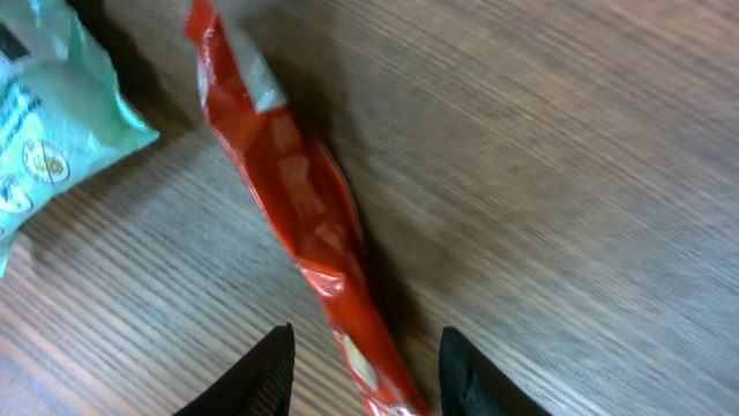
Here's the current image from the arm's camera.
Horizontal position check: is the green packet seen at (73, 127) right or left of the red packet seen at (289, 171) in the image?
a) left
b) right
=> a
Determine whether a 0.5 in forward translation of the gripper moves the fingertips beyond the point level with the green packet seen at (73, 127).
a) No
b) Yes
=> a
For the gripper to avoid the red packet seen at (289, 171), is the correct image-space direction down or up?
a) up
b) down
=> b
